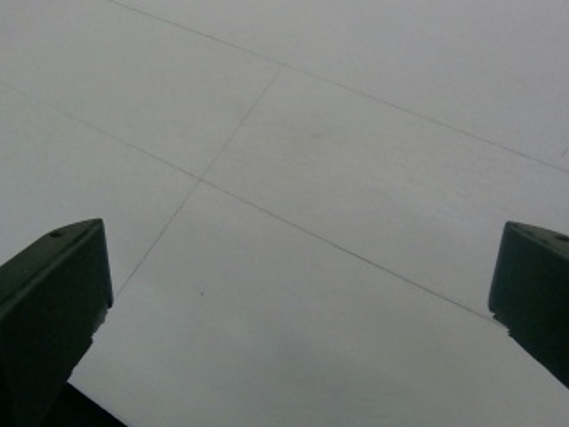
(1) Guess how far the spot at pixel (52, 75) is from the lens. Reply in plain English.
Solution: Close to 23.2 cm.
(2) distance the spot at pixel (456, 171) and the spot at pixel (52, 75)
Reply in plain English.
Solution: Just about 24.4 cm.
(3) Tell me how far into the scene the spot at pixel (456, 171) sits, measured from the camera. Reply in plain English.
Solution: 20.6 cm, roughly.
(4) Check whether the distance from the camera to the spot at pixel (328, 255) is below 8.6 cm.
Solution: nope
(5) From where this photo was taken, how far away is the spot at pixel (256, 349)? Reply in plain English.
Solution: That's 16.6 cm.
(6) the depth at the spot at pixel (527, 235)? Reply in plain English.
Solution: The depth is 8.3 cm.
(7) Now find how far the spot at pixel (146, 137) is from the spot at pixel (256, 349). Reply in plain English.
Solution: Roughly 12.9 cm in a straight line.
